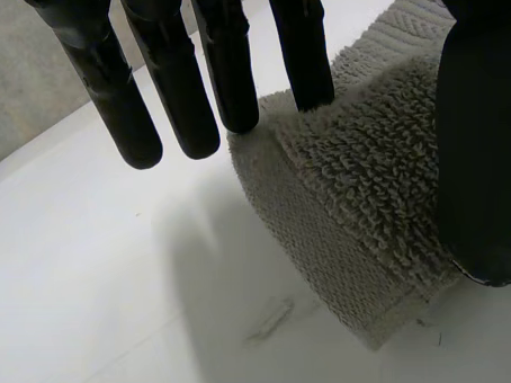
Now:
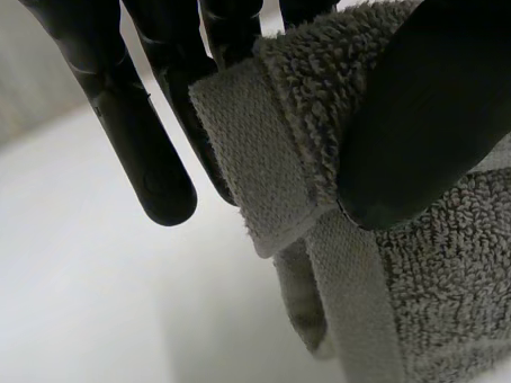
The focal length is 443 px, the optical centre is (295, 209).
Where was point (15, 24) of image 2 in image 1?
[10, 12]
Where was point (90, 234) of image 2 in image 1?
[84, 191]
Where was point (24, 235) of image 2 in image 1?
[20, 210]
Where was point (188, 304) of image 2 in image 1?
[187, 226]
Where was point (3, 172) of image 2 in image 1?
[11, 166]
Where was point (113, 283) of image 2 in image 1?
[103, 227]
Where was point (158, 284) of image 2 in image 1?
[153, 216]
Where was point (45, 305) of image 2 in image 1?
[30, 266]
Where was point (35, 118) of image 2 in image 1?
[43, 113]
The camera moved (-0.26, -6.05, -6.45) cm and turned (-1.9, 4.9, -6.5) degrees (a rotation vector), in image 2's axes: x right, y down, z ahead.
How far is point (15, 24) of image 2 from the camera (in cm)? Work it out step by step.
Same point in image 1: (10, 12)
Lens distortion: small
With the camera's turn undone = (10, 12) rotated by (1.9, -4.9, 6.5) degrees = (-25, -54)
Disparity in y = -54 − 24 = -78 px
Pixels from centre = -54 − 209 = -263 px
Depth = (focal length × move down − pixels from centre × move ahead) ÷ disparity = (443 × (-6.05) − (-263) × (-6.45)) ÷ (-78) = (-2680.15 − 1696.35) ÷ (-78) = -4376.5 ÷ (-78) = 56.1 cm
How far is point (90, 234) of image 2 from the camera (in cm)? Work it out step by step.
Same point in image 1: (84, 191)
Lens distortion: small
With the camera's turn undone = (84, 191) rotated by (1.9, -4.9, 6.5) degrees = (39, 148)
Disparity in y = 148 − 234 = -86 px
Pixels from centre = 148 − 209 = -61 px
Depth = (focal length × move down − pixels from centre × move ahead) ÷ disparity = (443 × (-6.05) − (-61) × (-6.45)) ÷ (-86) = (-2680.15 − 393.45) ÷ (-86) = -3073.6 ÷ (-86) = 35.7 cm
